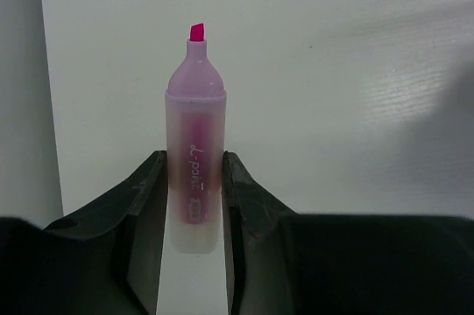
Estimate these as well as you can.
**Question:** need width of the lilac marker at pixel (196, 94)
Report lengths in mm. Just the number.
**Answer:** 22

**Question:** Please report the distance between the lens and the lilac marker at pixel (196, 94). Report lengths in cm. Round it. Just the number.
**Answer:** 12

